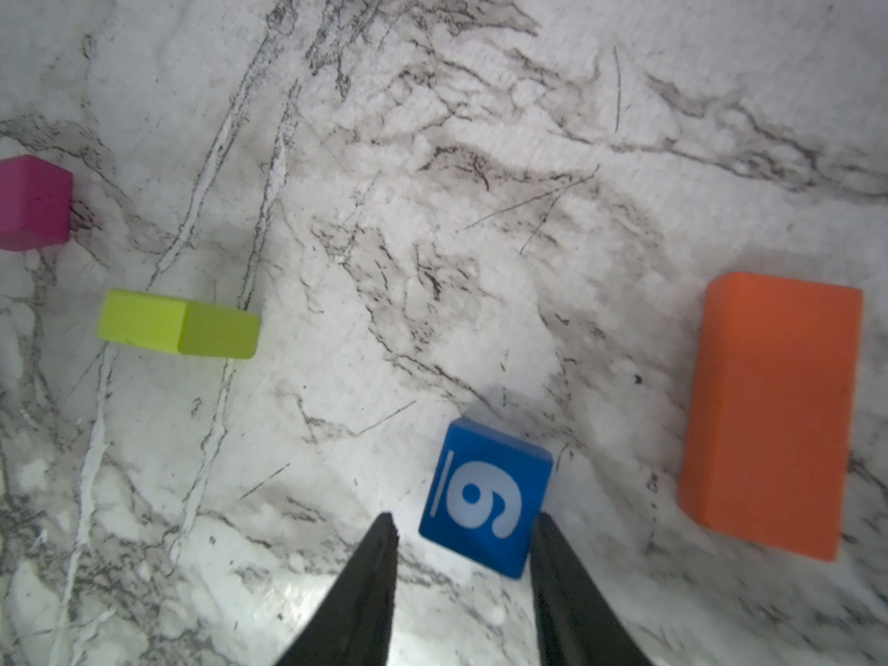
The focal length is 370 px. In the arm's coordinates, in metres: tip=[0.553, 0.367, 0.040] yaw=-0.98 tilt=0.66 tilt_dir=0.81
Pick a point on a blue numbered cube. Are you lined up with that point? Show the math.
Blue numbered cube: at (493, 472)
Going straight down, the gripper lands at: (462, 530)
Gap right in the image ≈ 0.009 m
Gap up in the image ≈ 0.013 m
Image right, in the arm's axes = (cos(yaw), sin(yaw)) = (cos(-0.98), sin(-0.98)) = (0.557, -0.830)
Image up, in the arm's axes = (-sin(yaw), cos(yaw)) = (0.830, 0.557)
Move = gap right × image right + gap up × image up = 0.009 × (0.557, -0.830) + 0.013 × (0.830, 0.557) = (0.016, 0.000) m
Target = tip + move = (0.553, 0.367) + (0.016, 0.000) = (0.569, 0.367) m
Length of the move = √(0.016² + 0.000²) = 0.016 m
Lined up (within 0.02 m)? 0.016 < 0.02, so yes
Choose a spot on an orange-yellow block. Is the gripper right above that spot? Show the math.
Orange-yellow block: at (764, 470)
Going straight down, the gripper lands at: (462, 530)
Gap right in the image ≈ 0.073 m
Gap up in the image ≈ 0.015 m
Image right, in the arm's axes = (cos(yaw), sin(yaw)) = (cos(-0.98), sin(-0.98)) = (0.557, -0.830)
Image up, in the arm's axes = (-sin(yaw), cos(yaw)) = (0.830, 0.557)
Move = gap right × image right + gap up × image up = 0.073 × (0.557, -0.830) + 0.015 × (0.830, 0.557) = (0.053, -0.052) m
Target = tip + move = (0.553, 0.367) + (0.053, -0.052) = (0.606, 0.315) m
Length of the move = √(0.053² + (-0.052)²) = 0.074 m
Lined up (within 0.02 m)? 0.074 ≥ 0.02, so no
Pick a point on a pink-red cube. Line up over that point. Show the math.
Pink-red cube: at (20, 198)
Going straight down, the gripper lands at: (462, 530)
Gap right in the image ≈ -0.173 m
Gap up in the image ≈ 0.104 m
Image right, in the arm's axes = (cos(yaw), sin(yaw)) = (cos(-0.98), sin(-0.98)) = (0.557, -0.830)
Image up, in the arm's axes = (-sin(yaw), cos(yaw)) = (0.830, 0.557)
Move = gap right × image right + gap up × image up = -0.173 × (0.557, -0.830) + 0.104 × (0.830, 0.557) = (-0.010, 0.202) m
Target = tip + move = (0.553, 0.367) + (-0.010, 0.202) = (0.543, 0.569) m
Length of the move = √((-0.010)² + 0.202²) = 0.202 m
Lined up before the move (within 0.02 m)? 0.202 ≥ 0.02, so no
